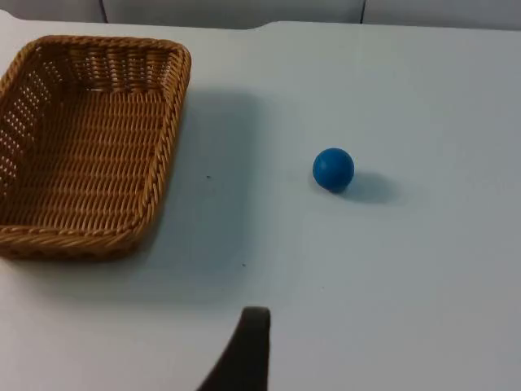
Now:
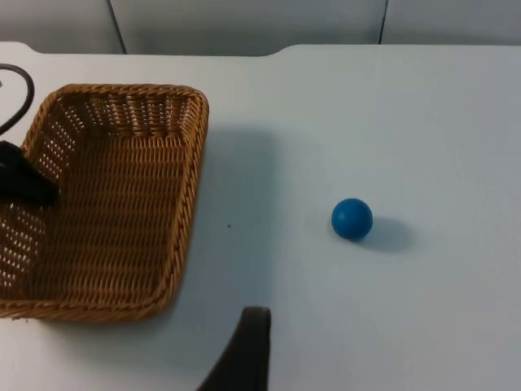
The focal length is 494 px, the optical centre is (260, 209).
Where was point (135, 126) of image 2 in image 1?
[114, 82]
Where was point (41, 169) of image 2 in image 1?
[15, 112]
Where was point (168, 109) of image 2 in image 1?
[149, 64]
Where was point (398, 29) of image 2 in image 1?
[377, 12]
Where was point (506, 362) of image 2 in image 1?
[488, 301]
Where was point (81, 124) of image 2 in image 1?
[59, 77]
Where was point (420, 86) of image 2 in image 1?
[398, 61]
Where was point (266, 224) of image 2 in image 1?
[246, 175]
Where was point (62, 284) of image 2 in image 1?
[30, 224]
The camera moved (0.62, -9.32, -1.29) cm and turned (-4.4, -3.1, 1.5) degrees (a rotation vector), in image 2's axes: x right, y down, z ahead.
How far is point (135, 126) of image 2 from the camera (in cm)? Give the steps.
Match in image 1: (114, 82)
Lens distortion: small
Without the rotation = (114, 82) rotated by (4.4, 3.1, -1.5) degrees = (136, 46)
Shift in y = 46 - 126 = -80 px
Pixels from centre = 46 - 209 = -163 px
Depth = (focal length * move down - pixels from centre * move ahead) / shift = (494 * (-9.32) - (-163) * (-1.29)) / (-80) = (-4604.08 - 210.27) / (-80) = -4814.35 / (-80) = 60.2 cm
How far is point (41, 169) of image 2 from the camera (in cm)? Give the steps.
Match in image 1: (15, 112)
Lens distortion: small
Without the rotation = (15, 112) rotated by (4.4, 3.1, -1.5) degrees = (41, 81)
Shift in y = 81 - 169 = -88 px
Pixels from centre = 81 - 209 = -128 px
Depth = (focal length * move down - pixels from centre * move ahead) / shift = (494 * (-9.32) - (-128) * (-1.29)) / (-88) = (-4604.08 - 165.12) / (-88) = -4769.2 / (-88) = 54.2 cm
